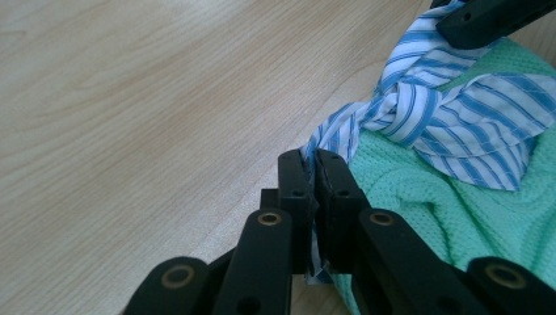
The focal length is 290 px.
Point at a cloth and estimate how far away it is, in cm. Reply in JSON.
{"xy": [470, 125], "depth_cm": 13.0}
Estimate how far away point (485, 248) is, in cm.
10.7
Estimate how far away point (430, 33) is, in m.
0.110
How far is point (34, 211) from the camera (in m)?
0.125
